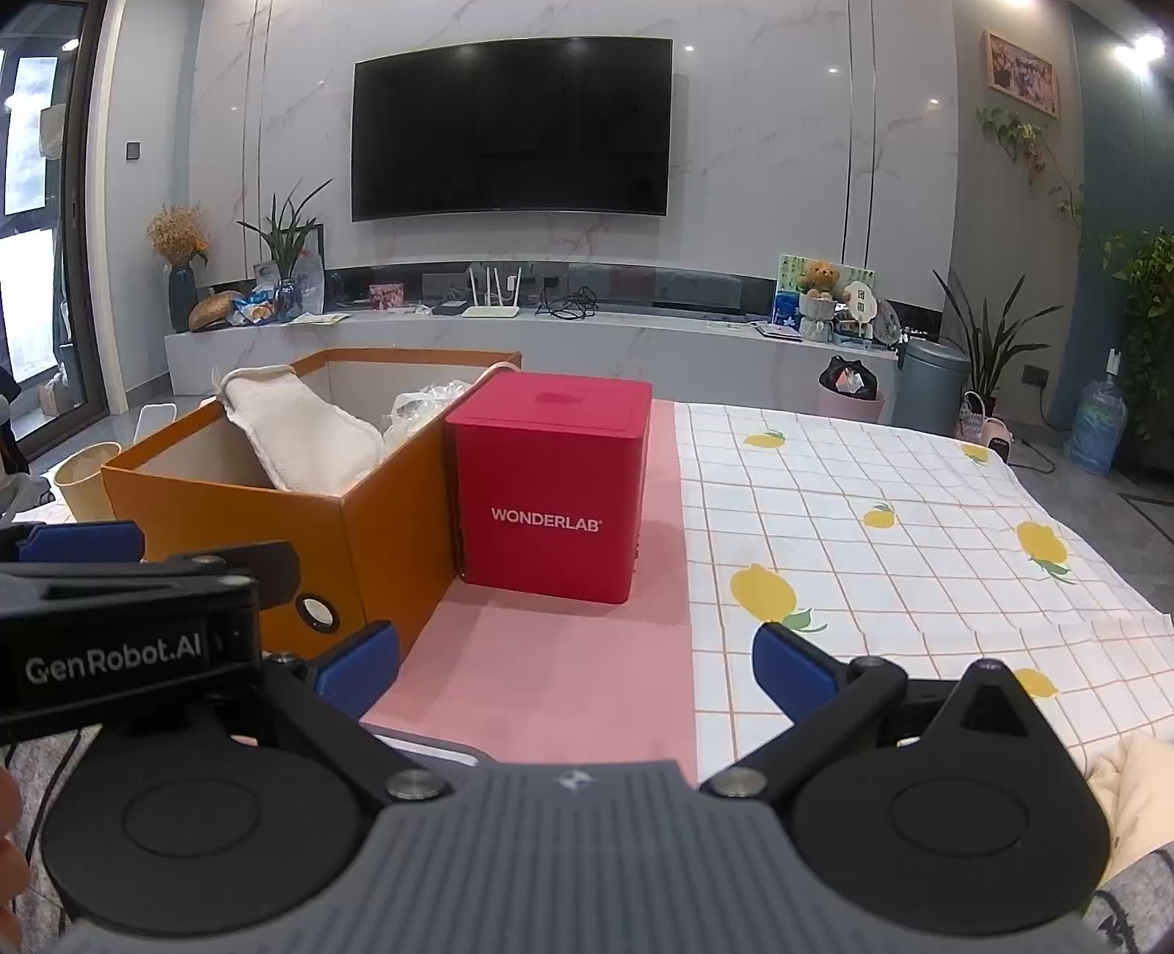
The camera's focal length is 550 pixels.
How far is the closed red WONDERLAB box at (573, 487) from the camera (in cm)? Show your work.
Actual span ≈ 11.4 cm
Endpoints: (450, 475), (642, 494)
Apparent span = √((642 − 450)² + (494 − 475)²) = 193 px
Depth = focal length × actual span / apparent span = 550 × 11.4 / 193 = 32.5 cm
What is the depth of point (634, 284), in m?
1.887
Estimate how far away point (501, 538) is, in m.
0.337
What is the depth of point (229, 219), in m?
1.860
